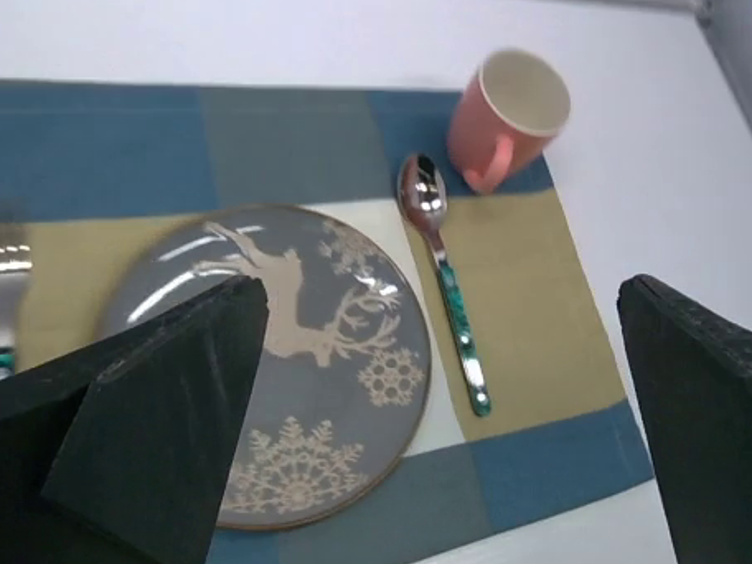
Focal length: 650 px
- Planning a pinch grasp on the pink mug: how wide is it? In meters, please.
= 0.076
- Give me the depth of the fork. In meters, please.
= 0.394
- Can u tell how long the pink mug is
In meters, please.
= 0.111
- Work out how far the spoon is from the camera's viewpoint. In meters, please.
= 0.515
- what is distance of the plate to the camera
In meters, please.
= 0.442
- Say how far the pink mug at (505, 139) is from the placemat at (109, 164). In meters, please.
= 0.281
